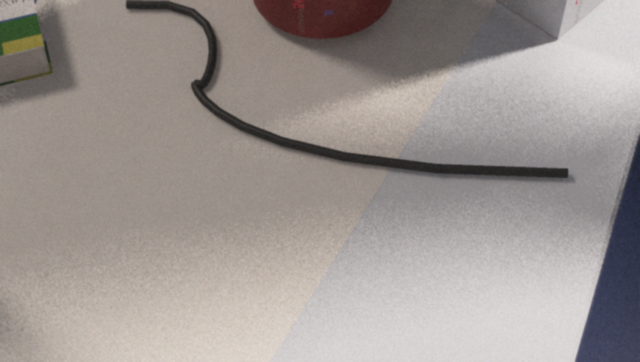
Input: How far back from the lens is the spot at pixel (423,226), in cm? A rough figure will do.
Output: 46
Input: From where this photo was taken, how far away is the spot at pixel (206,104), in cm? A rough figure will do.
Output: 50
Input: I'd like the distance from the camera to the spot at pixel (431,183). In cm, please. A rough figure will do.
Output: 48
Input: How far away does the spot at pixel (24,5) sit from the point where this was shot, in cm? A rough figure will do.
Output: 52
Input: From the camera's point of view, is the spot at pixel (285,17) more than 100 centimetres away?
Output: no
